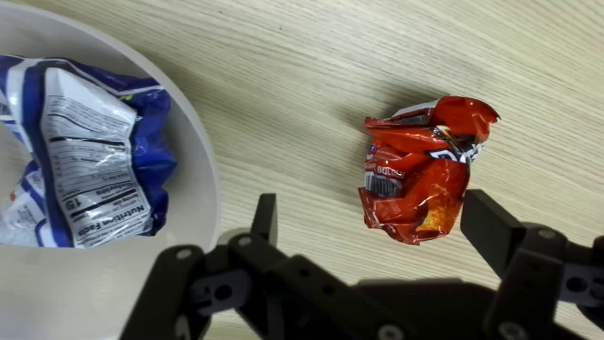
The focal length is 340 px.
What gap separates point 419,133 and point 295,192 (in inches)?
4.74

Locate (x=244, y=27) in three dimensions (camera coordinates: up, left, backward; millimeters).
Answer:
(99, 43, -245)

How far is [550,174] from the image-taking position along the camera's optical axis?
331 millimetres

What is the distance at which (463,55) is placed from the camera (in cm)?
27.5

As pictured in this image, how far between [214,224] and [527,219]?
12.18 inches

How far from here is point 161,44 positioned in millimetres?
242

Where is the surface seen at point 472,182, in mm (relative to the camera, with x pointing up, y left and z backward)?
(-15, -157, -323)

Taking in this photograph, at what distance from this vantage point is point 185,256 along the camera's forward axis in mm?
106

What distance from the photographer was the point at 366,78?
0.890ft

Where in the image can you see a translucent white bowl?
(207,156)

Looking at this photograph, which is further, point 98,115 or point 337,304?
point 98,115

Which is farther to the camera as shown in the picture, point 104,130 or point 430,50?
point 430,50

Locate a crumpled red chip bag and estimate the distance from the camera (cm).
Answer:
(420, 174), 25.4 cm

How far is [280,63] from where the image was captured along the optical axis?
258mm

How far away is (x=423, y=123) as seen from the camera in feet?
0.755

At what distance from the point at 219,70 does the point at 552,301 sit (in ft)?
0.772

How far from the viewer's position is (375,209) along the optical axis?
0.817 ft

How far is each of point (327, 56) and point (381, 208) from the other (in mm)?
120

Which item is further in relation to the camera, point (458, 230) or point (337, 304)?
point (458, 230)
